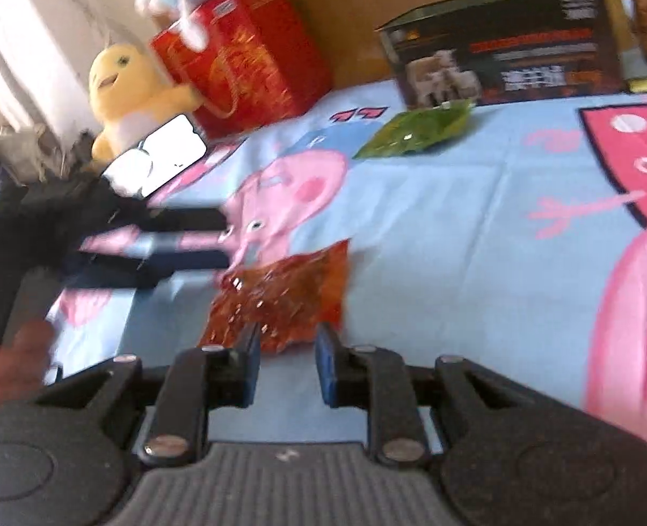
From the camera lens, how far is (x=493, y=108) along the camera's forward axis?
27.6cm

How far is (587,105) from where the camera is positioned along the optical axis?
0.730 feet

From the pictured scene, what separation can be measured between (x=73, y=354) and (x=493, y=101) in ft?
1.329

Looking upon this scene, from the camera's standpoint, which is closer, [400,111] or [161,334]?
[161,334]

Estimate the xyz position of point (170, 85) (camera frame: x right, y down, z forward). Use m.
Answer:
(-0.228, -0.268, 0.530)

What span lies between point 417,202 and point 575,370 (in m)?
0.139

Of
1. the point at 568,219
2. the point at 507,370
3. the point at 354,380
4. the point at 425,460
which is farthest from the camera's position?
the point at 568,219

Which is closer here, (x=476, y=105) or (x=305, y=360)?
(x=305, y=360)

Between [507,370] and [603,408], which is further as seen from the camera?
[507,370]

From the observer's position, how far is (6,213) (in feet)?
0.464

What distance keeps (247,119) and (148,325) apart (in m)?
0.374

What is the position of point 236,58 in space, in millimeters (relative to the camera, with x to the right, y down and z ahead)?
(-109, -264, 461)

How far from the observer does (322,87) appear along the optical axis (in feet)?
1.705

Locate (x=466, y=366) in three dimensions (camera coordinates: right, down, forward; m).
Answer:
(0.034, 0.024, 0.087)

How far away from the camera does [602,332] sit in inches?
4.67

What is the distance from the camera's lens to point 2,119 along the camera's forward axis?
94.5 cm

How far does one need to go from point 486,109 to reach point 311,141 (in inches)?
6.99

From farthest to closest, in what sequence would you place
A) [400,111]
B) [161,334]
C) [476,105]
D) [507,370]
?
[400,111] → [476,105] → [161,334] → [507,370]

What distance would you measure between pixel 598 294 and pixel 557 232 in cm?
4.2

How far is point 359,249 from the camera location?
0.222 metres

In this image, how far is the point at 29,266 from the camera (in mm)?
166

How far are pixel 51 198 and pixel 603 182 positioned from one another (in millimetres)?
270

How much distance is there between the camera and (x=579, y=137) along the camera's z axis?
203 millimetres
